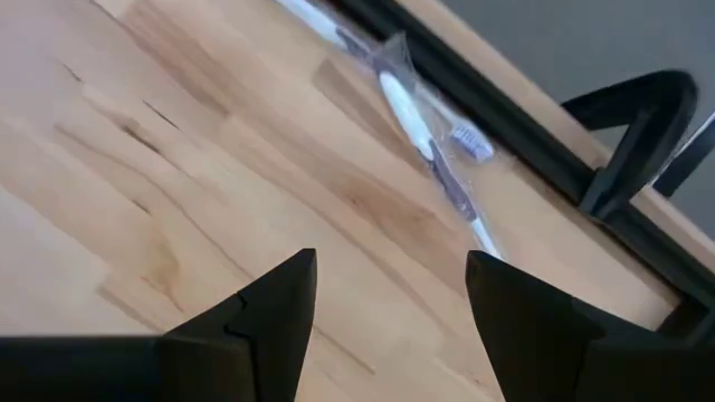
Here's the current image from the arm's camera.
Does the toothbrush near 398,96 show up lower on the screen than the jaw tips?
no
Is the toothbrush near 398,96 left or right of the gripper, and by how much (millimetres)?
right 14mm
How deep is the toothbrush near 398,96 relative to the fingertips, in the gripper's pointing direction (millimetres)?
133mm
